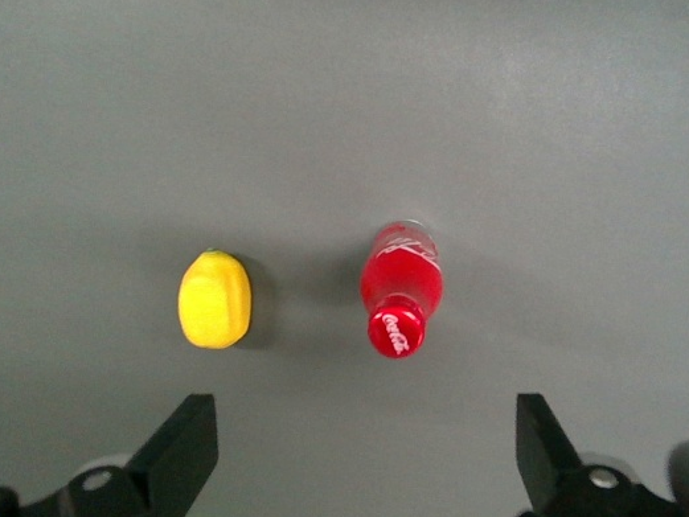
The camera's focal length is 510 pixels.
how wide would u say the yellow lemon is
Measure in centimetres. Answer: About 5.3 centimeters.
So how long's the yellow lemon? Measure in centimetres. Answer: About 7.6 centimeters.
